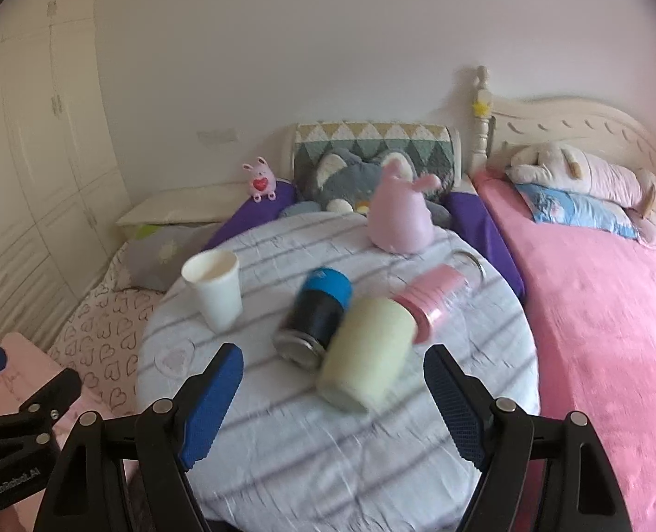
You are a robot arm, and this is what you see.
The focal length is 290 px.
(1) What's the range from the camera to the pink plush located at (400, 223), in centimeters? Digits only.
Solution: 43.4
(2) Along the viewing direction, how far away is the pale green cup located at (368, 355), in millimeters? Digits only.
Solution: 247
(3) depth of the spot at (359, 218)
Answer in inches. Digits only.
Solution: 22.6
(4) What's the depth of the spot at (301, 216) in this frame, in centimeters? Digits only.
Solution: 59.8
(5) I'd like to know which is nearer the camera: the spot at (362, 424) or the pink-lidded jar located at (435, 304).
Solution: spot at (362, 424)
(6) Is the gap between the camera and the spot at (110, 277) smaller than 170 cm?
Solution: yes
